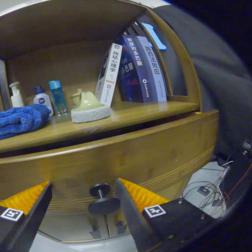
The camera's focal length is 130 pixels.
### Length of the straight line joining the folded blue towel at [9, 124] and the countertop at [72, 131]?
Options: 21 centimetres | 43 centimetres | 30 centimetres | 15 centimetres
15 centimetres

### So how far away from us is the spot at pixel [138, 177] in this picture?
Options: 16 centimetres | 9 centimetres
16 centimetres

### What's the depth to the countertop at [72, 131]?
Options: 73 centimetres | 154 centimetres | 16 centimetres | 35 centimetres
16 centimetres

### Okay, the spot at pixel [67, 67] versus the folded blue towel at [9, 124]: which one's closer to the camera?
Options: the folded blue towel at [9, 124] | the spot at pixel [67, 67]
the folded blue towel at [9, 124]

### Camera-to-spot at pixel [180, 126] range?
Options: 10 centimetres | 18 centimetres | 59 centimetres | 32 centimetres
18 centimetres

### Please verify whether the lens is less than 20 centimetres from the spot at pixel [149, 59].
Options: Yes | No
No

